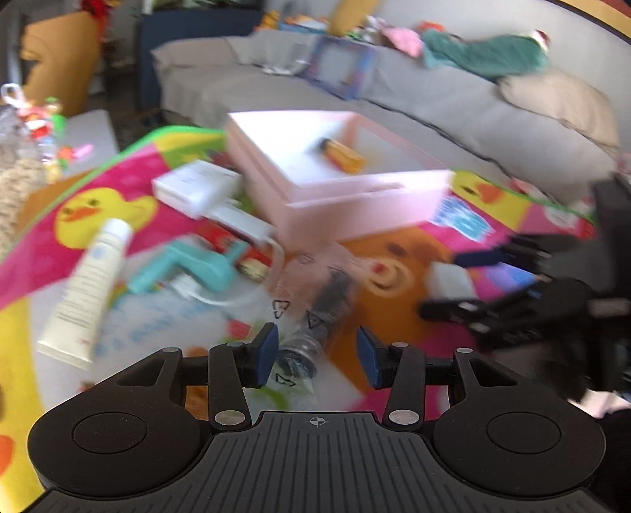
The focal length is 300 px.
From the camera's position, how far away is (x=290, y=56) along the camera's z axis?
141.7 centimetres

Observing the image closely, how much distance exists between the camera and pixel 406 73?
0.978m

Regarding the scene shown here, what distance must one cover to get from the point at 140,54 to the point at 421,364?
226.9 centimetres

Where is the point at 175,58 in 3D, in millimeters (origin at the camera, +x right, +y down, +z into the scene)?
(-908, -1296, 1401)

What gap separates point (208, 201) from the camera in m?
0.274

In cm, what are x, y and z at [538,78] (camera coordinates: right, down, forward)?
(72.3, -59.3, 61.3)

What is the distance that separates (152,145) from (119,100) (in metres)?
2.992

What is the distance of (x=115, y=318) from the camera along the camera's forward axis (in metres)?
0.173

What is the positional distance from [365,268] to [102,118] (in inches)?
46.52

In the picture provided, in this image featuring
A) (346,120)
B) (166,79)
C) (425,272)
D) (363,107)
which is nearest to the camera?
(425,272)

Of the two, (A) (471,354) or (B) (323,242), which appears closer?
(A) (471,354)

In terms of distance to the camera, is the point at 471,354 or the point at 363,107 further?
the point at 363,107

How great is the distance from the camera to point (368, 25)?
3.571ft

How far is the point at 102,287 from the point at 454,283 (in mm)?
280

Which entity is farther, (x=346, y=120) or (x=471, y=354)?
(x=346, y=120)

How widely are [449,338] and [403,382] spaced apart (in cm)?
16.0

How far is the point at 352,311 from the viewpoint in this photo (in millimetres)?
220

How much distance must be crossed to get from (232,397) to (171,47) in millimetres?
2128

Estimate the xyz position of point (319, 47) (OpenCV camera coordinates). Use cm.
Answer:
(1.4, -109.1, 122.9)

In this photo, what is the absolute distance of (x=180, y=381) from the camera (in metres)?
0.081

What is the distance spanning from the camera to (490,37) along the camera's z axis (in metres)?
0.801

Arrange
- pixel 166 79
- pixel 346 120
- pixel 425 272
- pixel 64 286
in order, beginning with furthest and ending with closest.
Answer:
pixel 166 79 → pixel 346 120 → pixel 425 272 → pixel 64 286

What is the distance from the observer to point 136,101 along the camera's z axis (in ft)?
5.595
